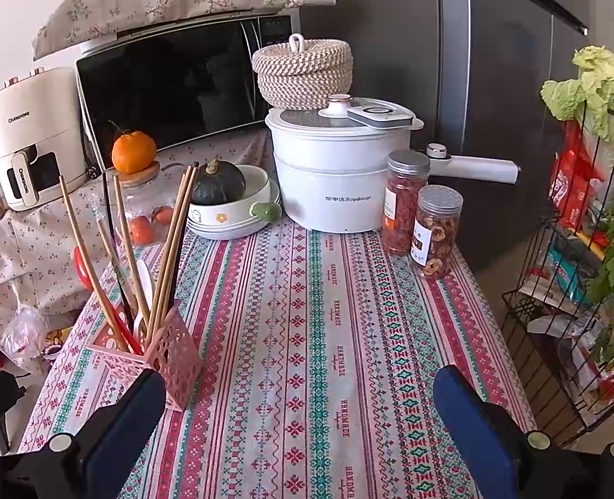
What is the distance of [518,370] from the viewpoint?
1.622 feet

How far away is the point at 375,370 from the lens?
0.334 metres

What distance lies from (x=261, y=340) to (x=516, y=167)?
511 mm

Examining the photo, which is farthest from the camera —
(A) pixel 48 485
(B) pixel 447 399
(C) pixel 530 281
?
(C) pixel 530 281

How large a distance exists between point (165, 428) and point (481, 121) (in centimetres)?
72.5

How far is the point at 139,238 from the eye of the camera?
542 millimetres

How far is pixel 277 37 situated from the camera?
60.2 centimetres

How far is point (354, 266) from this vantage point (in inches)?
18.70

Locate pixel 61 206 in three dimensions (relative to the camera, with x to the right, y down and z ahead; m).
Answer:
(-0.537, -0.109, 0.584)

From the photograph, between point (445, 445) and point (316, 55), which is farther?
point (316, 55)

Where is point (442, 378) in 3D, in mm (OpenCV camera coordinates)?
(47, 44, 102)

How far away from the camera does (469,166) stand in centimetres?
50.8

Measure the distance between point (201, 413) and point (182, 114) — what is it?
0.562m

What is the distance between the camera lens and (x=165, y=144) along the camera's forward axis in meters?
0.619

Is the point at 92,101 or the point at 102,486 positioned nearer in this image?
the point at 102,486

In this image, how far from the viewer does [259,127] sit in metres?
0.740

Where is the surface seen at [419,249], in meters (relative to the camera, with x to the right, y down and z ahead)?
(0.149, -0.002, 0.425)

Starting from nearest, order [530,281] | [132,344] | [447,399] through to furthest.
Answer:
[447,399]
[132,344]
[530,281]

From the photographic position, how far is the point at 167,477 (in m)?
0.241

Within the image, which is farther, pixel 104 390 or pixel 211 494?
pixel 104 390

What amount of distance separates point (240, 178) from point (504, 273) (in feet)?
2.627

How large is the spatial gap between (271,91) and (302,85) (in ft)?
0.192

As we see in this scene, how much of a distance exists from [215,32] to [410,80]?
0.410m
